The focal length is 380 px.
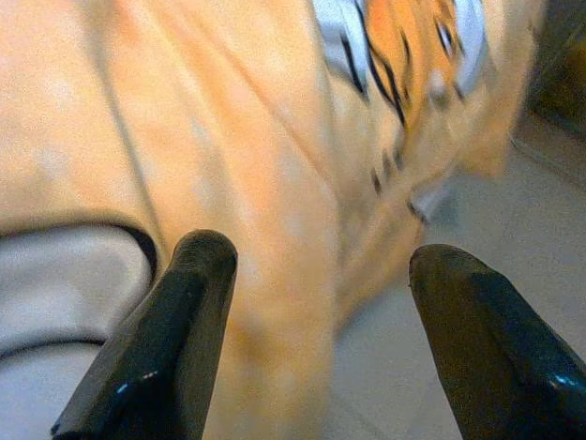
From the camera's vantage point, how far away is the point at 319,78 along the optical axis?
19.9 cm

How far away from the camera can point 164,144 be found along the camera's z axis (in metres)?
0.163

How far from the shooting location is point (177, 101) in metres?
0.172

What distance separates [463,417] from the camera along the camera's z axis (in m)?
0.078

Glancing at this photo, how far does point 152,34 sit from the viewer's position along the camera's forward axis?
0.182 metres

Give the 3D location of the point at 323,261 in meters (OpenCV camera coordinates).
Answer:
(0.016, 0.022, 0.205)

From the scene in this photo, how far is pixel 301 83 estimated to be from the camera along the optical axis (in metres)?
0.195

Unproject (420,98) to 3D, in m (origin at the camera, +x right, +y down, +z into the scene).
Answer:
(0.103, -0.098, 0.308)

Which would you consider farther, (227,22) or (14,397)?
(227,22)

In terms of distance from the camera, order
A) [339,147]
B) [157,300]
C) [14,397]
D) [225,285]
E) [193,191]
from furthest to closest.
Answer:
[339,147]
[193,191]
[14,397]
[225,285]
[157,300]

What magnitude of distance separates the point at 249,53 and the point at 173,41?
0.120ft

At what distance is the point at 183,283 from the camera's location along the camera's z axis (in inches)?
2.95

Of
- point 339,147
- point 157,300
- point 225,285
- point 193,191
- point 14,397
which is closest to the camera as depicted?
point 157,300

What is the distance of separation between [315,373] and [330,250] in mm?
70

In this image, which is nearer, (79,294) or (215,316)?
(215,316)

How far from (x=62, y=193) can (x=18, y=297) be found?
0.038 m

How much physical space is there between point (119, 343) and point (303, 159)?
0.472 ft

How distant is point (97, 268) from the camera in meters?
0.139

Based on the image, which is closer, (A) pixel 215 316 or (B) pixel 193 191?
(A) pixel 215 316

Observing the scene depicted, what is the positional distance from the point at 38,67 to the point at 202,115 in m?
0.064

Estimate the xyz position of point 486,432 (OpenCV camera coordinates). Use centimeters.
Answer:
(3.6, 3.9, 7.0)

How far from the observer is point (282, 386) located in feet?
0.649

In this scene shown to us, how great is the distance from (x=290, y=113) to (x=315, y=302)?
99 millimetres
